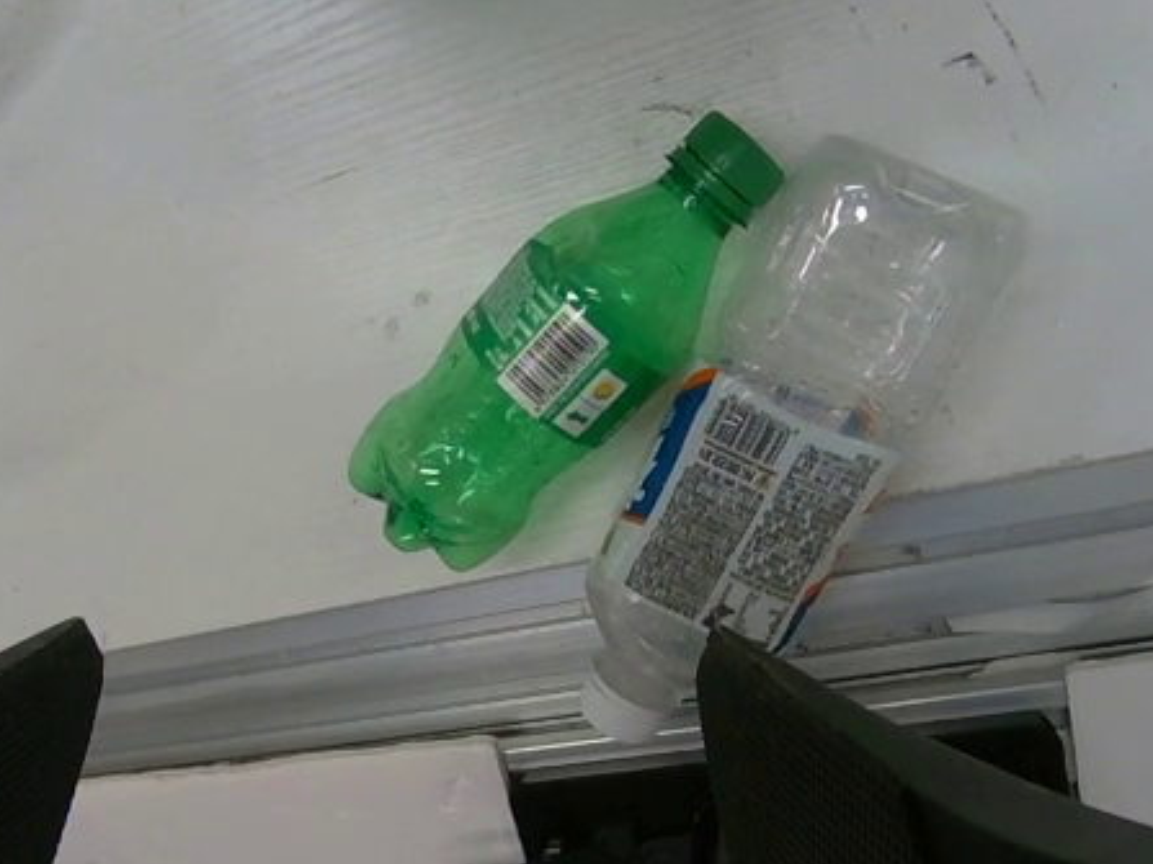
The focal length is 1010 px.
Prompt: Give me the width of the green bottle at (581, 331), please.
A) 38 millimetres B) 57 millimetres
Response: B

